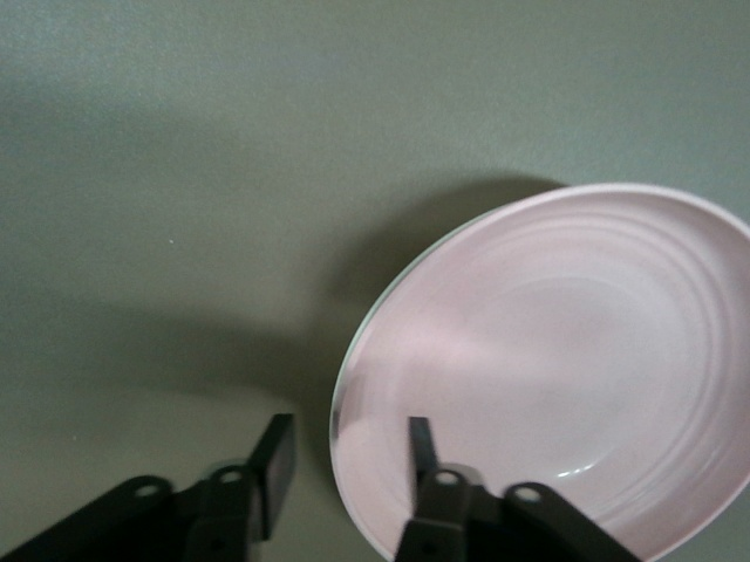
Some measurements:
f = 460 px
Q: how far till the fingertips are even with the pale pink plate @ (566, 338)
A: 3.3 centimetres.
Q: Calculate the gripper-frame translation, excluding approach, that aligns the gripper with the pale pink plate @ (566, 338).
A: 9.1 centimetres to the right, then 3.7 centimetres up.
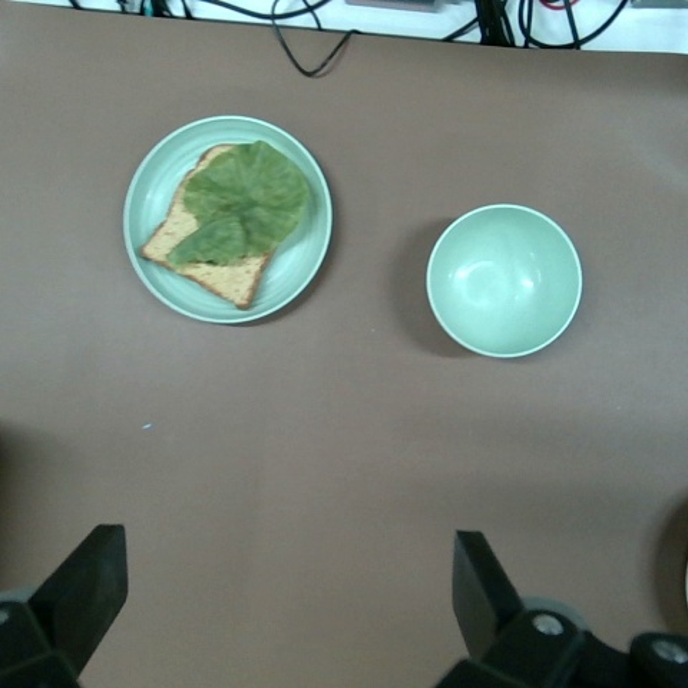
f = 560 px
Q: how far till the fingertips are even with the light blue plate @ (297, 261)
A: 38.4 centimetres.
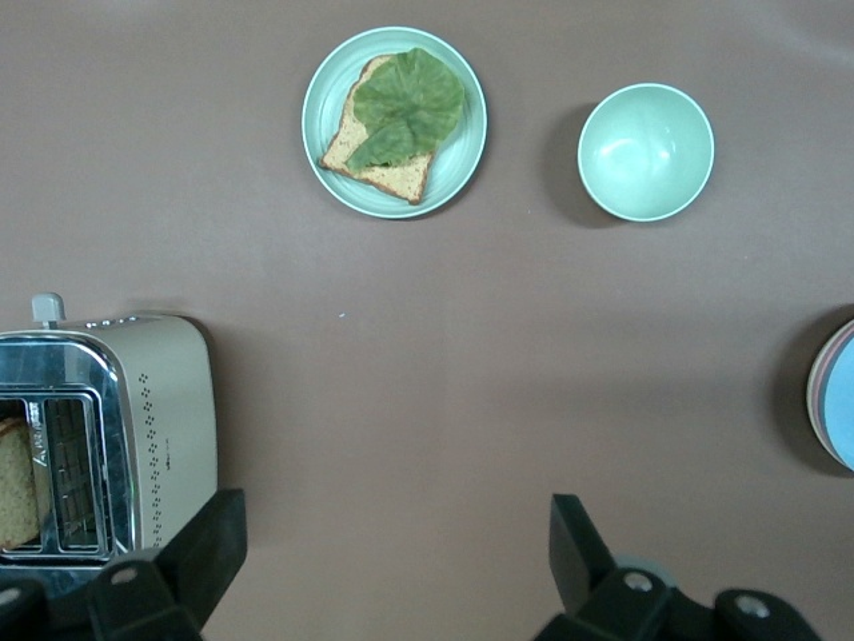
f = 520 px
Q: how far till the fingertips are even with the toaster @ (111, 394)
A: 27.4 centimetres.
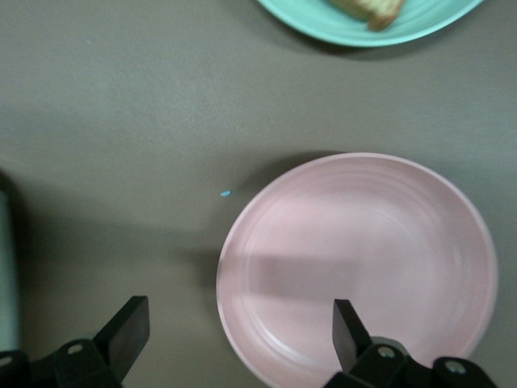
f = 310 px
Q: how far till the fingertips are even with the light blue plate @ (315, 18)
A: 5.3 centimetres.
